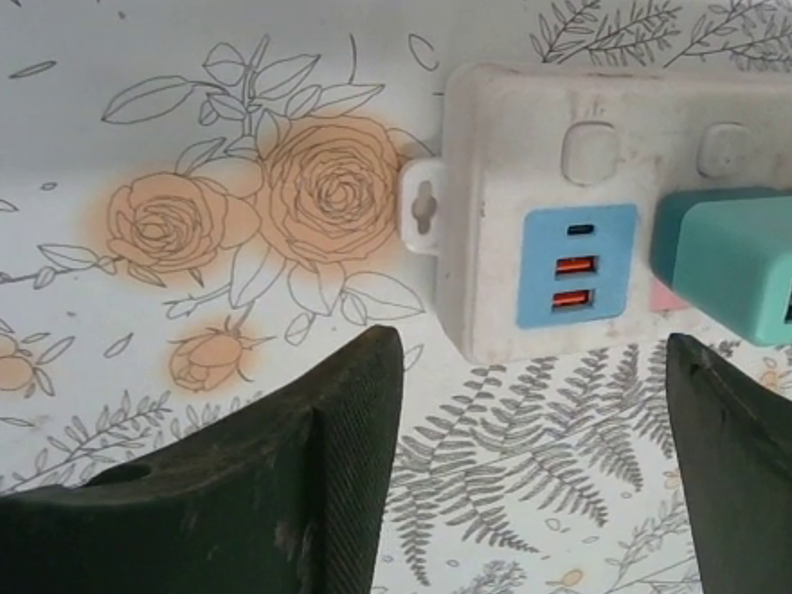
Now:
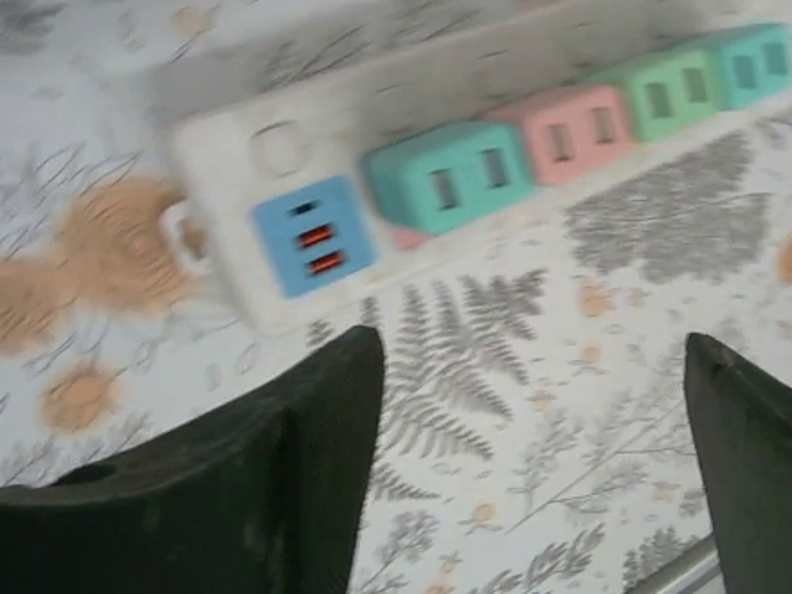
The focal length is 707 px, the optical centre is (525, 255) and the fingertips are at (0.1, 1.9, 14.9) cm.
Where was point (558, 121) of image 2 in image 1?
out of view
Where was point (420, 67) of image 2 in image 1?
[768, 110]
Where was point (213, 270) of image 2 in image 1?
[428, 252]
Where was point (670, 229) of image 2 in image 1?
out of view
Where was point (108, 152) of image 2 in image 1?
[349, 74]
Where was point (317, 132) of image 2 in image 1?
[637, 147]
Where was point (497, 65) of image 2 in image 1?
out of view
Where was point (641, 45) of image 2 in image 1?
out of view
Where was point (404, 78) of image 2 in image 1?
[748, 117]
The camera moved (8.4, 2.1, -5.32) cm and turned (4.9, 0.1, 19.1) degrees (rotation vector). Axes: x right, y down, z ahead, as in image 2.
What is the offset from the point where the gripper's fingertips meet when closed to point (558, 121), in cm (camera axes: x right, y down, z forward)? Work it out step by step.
Match in image 1: out of view, so can't triangulate
Estimated depth ≈ 22.8 cm
Right of the camera = (x − centre x) × depth / focal length = (558 − 525) × 22.8 / 707 = 1.1 cm
Down from the camera = (y − centre y) × depth / focal length = (121 − 255) × 22.8 / 707 = -4.3 cm
Offset = (right, down, depth) − fingertips = (1.1, -4.3, 22.8) − (0.1, 1.9, 14.9) = (1.0, -6.2, 7.9) cm
Is that point where the fingertips would close? no
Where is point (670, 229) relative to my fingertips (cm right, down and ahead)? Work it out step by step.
Match in image 1: out of view, so can't triangulate
Estimated depth ≈ 35.6 cm
Right of the camera = (x − centre x) × depth / focal length = (670 − 525) × 35.6 / 707 = 7.3 cm
Down from the camera = (y − centre y) × depth / focal length = (229 − 255) × 35.6 / 707 = -1.3 cm
Offset = (right, down, depth) − fingertips = (7.3, -1.3, 35.6) − (0.1, 1.9, 14.9) = (7.2, -3.2, 20.7) cm
Is that point where the fingertips would close? no
